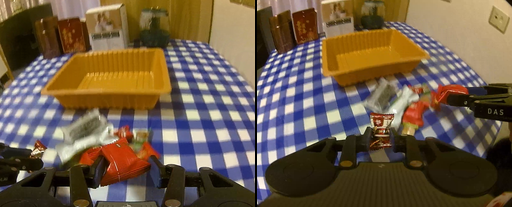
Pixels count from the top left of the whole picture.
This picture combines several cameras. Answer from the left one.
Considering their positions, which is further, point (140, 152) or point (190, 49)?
point (190, 49)

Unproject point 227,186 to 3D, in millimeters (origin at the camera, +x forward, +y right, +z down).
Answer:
(61, 54, 42)

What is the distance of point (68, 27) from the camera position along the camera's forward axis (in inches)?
22.01

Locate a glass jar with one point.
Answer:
(153, 27)

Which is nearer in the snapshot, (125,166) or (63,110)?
(125,166)

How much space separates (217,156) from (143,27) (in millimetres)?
519

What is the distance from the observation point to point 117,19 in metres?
0.504

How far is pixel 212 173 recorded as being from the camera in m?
0.075

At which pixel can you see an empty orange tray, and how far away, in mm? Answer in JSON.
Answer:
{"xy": [160, 71], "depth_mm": 344}

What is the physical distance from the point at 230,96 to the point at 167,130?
219 mm

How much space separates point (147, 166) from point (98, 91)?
18.7cm

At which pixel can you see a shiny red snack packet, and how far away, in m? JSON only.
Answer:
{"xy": [123, 162], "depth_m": 0.129}

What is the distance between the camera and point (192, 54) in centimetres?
54.4

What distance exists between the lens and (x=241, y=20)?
0.370 meters

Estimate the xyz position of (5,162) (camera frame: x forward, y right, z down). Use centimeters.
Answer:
(11.7, -12.9, 5.7)

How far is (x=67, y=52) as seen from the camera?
0.637 m

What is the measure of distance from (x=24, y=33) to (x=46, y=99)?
65.4cm

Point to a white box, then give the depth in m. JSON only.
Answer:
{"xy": [108, 27], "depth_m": 0.526}

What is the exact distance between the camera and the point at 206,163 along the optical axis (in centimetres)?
21.8

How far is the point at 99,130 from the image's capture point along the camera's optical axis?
0.277 m

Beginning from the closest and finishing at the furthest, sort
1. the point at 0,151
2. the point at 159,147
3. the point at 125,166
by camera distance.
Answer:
the point at 125,166 < the point at 0,151 < the point at 159,147

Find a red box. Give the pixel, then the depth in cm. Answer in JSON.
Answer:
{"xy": [73, 34], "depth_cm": 58.0}
